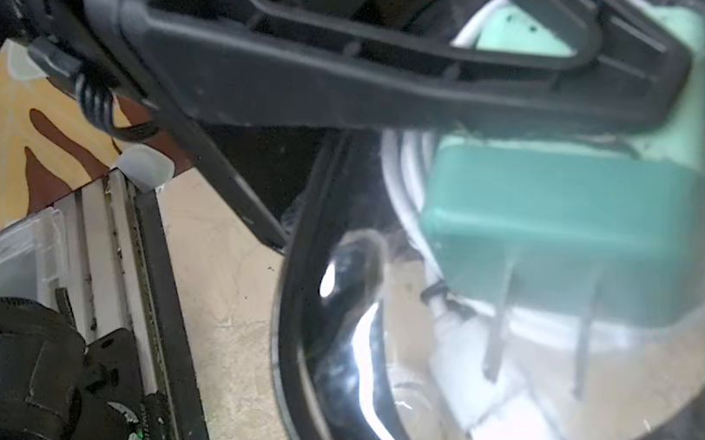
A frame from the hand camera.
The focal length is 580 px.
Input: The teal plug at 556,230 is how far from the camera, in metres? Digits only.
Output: 0.077
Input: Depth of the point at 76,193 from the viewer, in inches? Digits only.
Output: 27.2
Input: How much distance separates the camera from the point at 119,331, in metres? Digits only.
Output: 0.544
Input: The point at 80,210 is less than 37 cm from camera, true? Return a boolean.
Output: False
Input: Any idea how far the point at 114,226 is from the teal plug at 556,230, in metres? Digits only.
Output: 0.621
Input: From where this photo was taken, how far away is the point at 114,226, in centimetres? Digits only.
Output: 64.4
